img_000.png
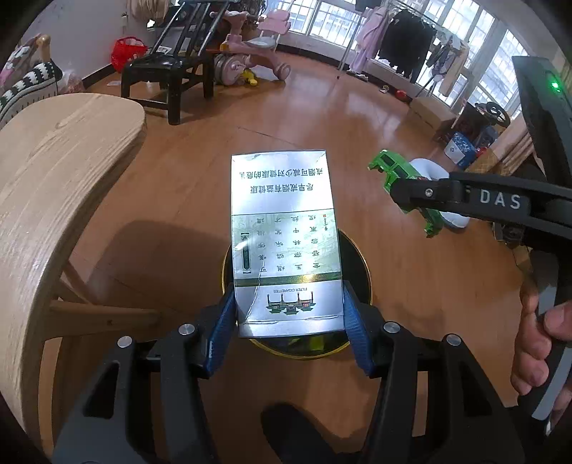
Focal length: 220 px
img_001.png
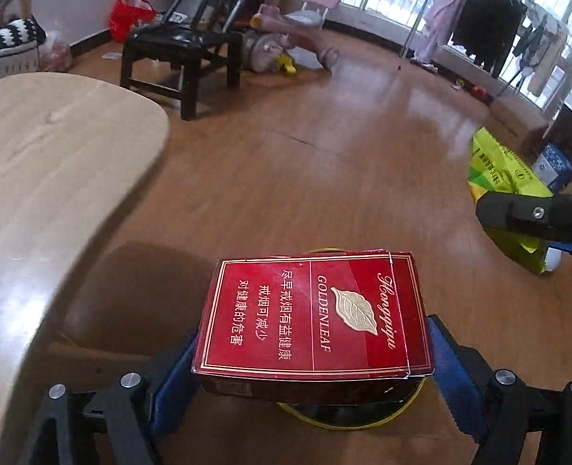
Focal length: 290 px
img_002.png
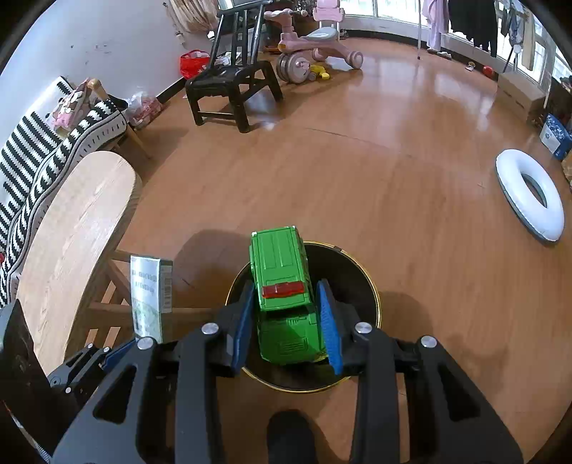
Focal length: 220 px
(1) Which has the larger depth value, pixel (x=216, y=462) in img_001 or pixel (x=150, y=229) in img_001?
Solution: pixel (x=150, y=229) in img_001
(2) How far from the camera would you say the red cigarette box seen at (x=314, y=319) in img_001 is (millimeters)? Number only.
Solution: 102
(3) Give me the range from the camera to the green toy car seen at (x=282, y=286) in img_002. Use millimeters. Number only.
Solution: 109
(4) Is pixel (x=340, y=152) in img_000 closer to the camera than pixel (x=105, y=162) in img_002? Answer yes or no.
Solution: No.
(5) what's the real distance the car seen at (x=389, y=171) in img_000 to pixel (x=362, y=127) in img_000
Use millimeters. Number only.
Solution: 1375
